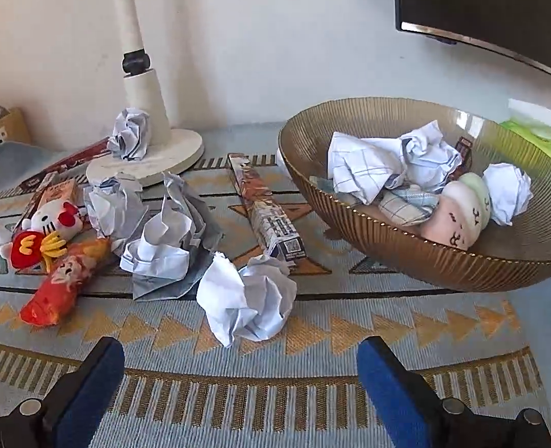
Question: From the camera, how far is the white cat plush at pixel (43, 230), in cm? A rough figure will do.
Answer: Approximately 23 centimeters.

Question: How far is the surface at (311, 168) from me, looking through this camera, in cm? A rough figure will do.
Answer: I'd estimate 28 centimeters.

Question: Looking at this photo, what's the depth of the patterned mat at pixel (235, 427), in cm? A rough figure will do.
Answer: Its depth is about 13 centimeters.

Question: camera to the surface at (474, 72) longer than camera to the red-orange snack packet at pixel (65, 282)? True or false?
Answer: True.

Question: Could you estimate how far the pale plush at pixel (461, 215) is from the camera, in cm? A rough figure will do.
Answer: It's about 19 centimeters away.

